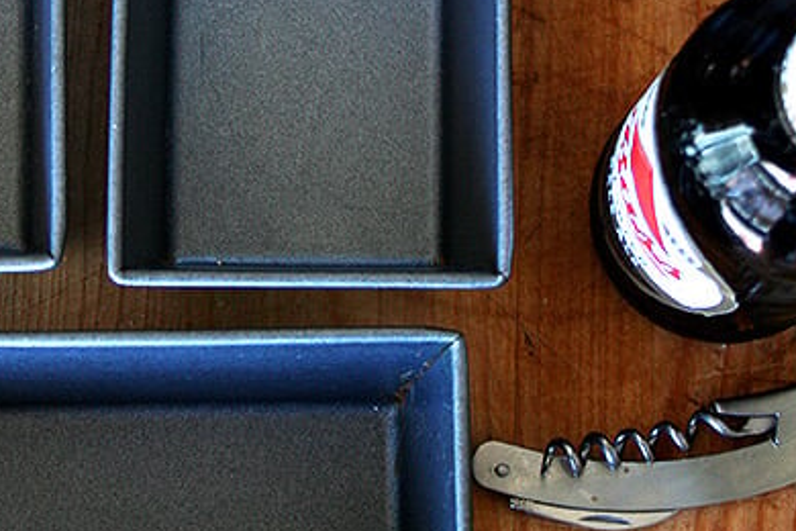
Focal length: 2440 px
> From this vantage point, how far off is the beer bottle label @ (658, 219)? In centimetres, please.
That's 54.1 cm.
